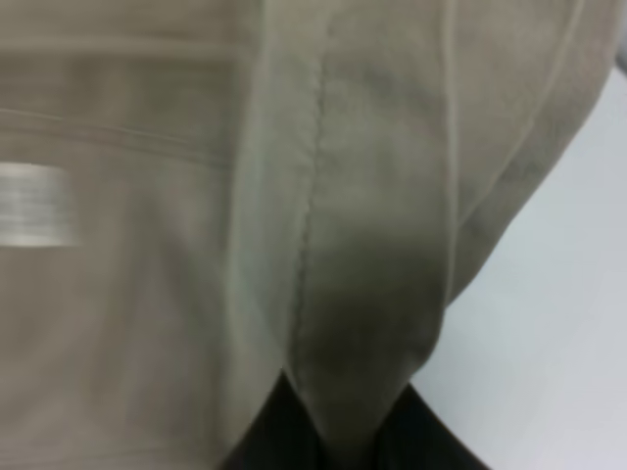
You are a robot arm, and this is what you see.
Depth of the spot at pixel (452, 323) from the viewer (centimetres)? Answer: I'd estimate 35.9 centimetres.
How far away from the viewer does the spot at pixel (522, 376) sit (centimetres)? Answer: The depth is 38.8 centimetres.
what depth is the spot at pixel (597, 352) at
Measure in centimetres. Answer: The depth is 41.1 centimetres.
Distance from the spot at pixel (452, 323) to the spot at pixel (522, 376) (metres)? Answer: Around 0.071 metres.
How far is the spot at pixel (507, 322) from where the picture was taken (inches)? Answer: Around 14.8 inches.
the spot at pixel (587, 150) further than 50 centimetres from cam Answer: No
